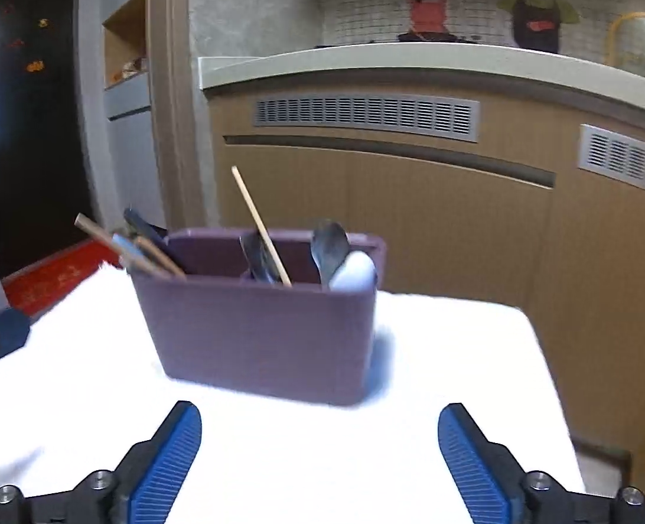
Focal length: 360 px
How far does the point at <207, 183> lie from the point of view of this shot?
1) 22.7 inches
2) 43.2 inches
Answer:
2)
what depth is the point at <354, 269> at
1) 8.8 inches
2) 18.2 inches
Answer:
1)
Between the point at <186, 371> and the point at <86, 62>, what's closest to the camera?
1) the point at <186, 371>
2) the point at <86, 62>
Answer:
1)
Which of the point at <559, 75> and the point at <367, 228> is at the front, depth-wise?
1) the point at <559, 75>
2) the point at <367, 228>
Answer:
1)
